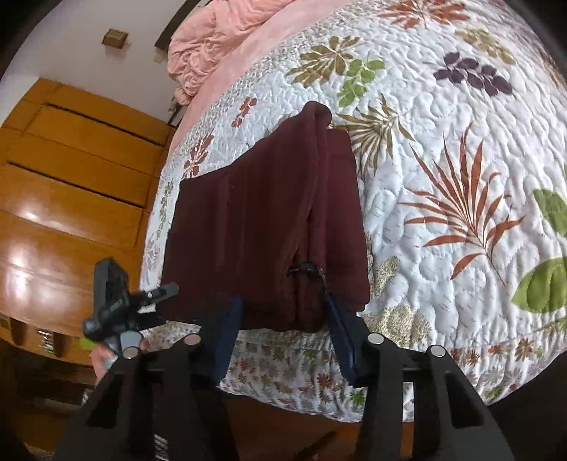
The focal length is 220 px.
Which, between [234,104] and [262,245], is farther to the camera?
[234,104]

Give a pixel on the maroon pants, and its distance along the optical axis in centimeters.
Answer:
(264, 227), 17.0 centimeters

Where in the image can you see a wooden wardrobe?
(71, 199)

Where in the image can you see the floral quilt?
[461, 170]

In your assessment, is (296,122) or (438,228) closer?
(438,228)

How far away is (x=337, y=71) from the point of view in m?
0.229

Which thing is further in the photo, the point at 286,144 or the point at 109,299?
the point at 109,299

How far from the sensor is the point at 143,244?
1654 millimetres

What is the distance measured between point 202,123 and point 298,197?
0.626m

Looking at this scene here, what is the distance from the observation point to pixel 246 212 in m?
0.201

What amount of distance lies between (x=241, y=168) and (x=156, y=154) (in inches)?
89.84

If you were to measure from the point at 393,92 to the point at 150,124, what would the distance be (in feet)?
8.676

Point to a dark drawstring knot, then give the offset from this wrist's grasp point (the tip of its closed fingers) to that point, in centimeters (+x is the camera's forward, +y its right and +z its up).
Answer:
(307, 271), offset (0.6, 1.3, 1.8)

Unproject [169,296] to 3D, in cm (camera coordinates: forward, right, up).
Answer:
(24.5, -14.6, -6.9)

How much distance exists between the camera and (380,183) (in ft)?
0.529

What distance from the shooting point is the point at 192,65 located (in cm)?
89.4

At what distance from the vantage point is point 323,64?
25.3 cm

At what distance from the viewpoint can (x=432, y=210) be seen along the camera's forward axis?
0.128m

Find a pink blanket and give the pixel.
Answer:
[220, 39]

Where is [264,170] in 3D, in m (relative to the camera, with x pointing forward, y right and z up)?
(0.191, -0.017, 0.066)

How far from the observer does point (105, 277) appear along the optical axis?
0.228 meters

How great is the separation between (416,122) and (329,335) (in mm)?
198
